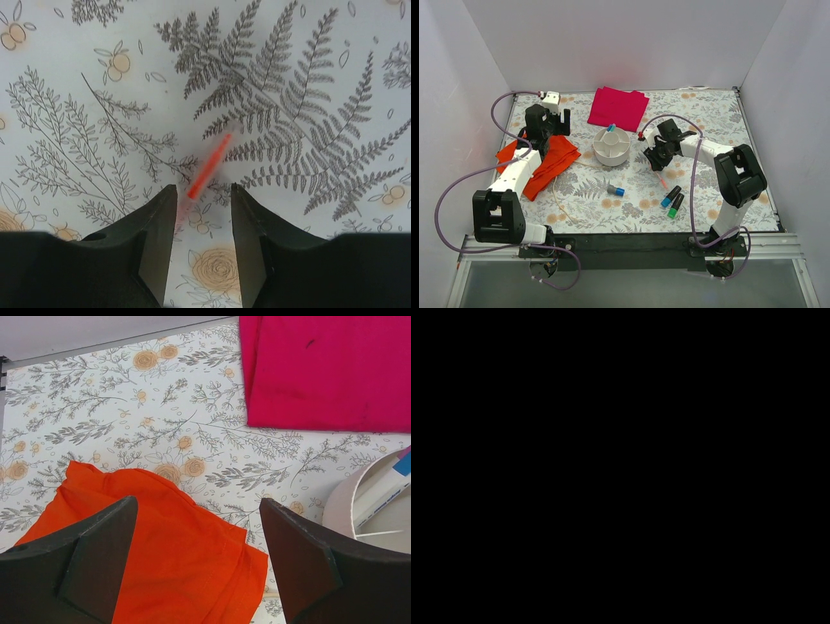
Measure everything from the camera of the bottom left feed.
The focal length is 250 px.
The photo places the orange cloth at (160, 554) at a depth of 27 centimetres.
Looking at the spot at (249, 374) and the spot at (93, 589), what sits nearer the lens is the spot at (93, 589).
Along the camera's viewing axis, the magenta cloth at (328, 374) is 35 centimetres out.
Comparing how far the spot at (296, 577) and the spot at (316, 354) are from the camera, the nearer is the spot at (296, 577).
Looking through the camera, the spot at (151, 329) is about 43 centimetres away.
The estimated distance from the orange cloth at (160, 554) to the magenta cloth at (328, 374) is 32 centimetres.
